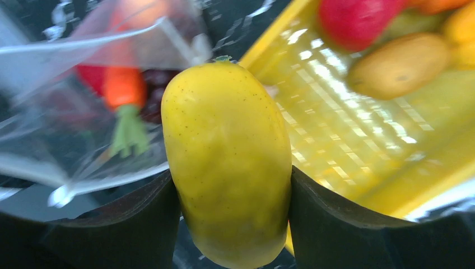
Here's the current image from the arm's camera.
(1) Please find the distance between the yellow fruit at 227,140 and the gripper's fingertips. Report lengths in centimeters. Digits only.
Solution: 6
